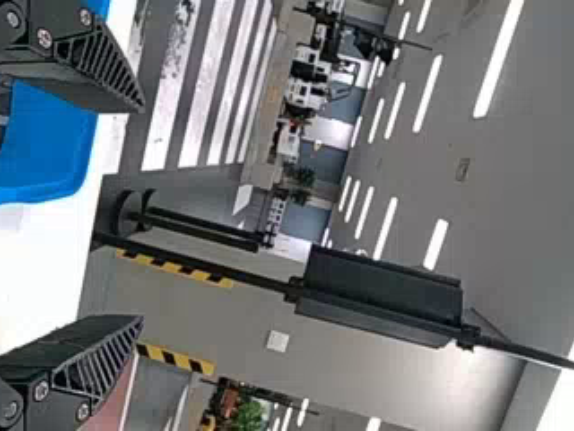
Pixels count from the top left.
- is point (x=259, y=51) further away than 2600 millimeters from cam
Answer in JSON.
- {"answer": true}
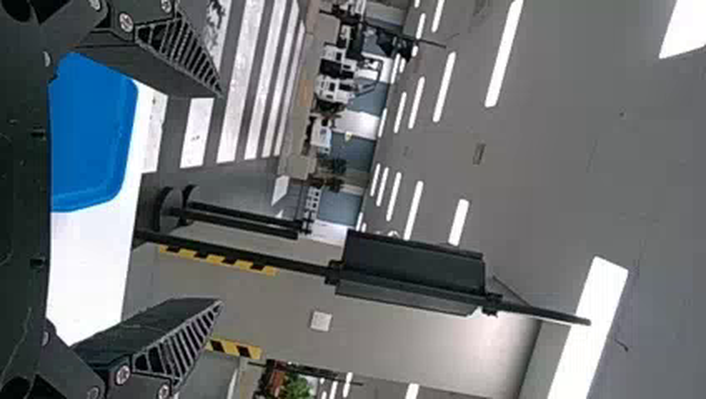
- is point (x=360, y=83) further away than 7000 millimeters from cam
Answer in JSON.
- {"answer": true}
